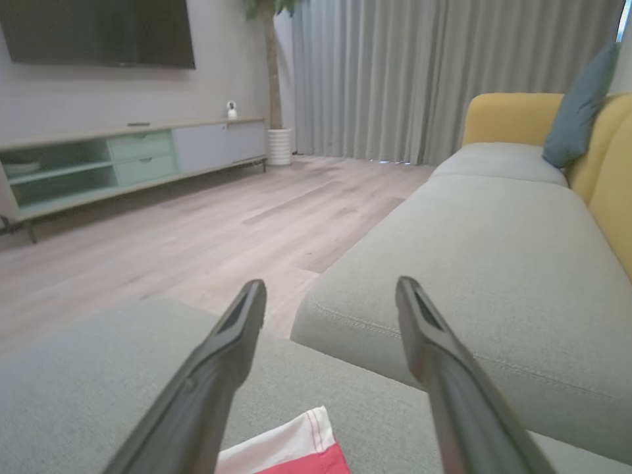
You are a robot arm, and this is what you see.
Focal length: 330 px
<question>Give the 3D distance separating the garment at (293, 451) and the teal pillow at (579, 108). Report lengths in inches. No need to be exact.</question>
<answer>65</answer>
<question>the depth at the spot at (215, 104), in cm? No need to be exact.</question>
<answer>298</answer>
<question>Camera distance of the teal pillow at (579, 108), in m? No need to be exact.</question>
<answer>1.29</answer>
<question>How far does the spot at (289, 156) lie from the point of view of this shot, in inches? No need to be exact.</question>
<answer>140</answer>
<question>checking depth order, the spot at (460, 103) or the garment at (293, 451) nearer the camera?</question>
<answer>garment at (293, 451)</answer>
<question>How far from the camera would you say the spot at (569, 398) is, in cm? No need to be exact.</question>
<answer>37</answer>
